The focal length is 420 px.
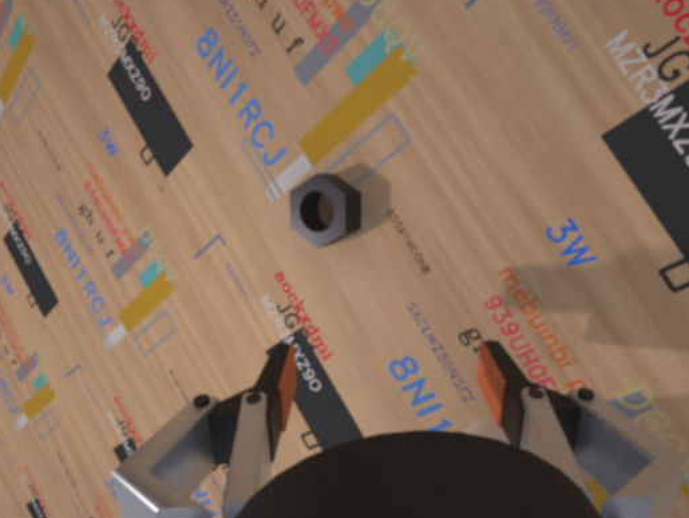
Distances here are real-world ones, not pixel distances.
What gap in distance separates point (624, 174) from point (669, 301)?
2.06 inches

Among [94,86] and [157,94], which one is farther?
[94,86]

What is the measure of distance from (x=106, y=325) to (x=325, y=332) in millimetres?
205

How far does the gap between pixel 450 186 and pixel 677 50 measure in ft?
0.307

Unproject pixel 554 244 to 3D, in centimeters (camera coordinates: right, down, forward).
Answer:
(8.9, -0.6, 17.3)

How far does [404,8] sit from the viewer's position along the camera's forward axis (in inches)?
7.34

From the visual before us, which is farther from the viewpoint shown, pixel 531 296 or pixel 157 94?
pixel 157 94

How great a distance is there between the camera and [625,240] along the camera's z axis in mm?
159

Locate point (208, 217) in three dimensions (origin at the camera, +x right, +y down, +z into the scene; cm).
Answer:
(-8.4, -2.6, 26.9)

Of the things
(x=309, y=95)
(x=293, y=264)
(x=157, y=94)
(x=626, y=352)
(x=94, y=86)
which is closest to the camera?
(x=626, y=352)

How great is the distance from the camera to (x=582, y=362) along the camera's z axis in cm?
17.5

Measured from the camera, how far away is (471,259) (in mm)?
191

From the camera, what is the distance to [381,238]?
21.2 cm

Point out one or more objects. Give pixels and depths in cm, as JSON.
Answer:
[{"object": "nut", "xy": [311, 216], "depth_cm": 22.1}]

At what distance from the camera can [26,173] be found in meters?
0.360

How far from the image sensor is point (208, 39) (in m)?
0.244

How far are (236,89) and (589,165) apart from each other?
18.5cm

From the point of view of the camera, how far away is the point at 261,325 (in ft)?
0.863
